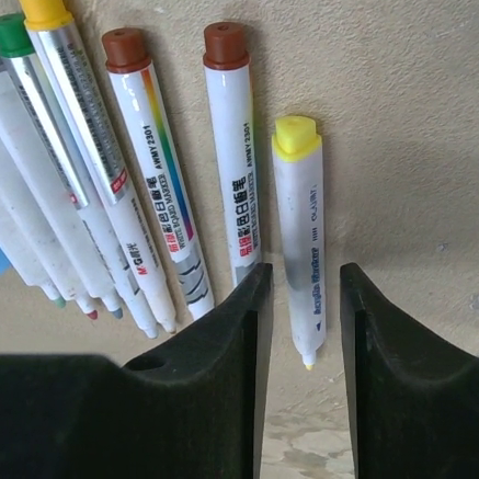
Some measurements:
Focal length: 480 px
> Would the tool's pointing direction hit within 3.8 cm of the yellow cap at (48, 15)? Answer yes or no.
no
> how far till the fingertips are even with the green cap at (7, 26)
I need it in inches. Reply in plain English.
In the gripper's forward direction, the gap from the tips to the green cap at (7, 26) measures 0.9 in.
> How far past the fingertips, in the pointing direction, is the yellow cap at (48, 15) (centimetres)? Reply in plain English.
The gripper's remaining advance to be level with the yellow cap at (48, 15) is 2.3 cm.
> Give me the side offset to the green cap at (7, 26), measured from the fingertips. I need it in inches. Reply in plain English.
The side offset from the fingertips to the green cap at (7, 26) works out to 2.8 in left.
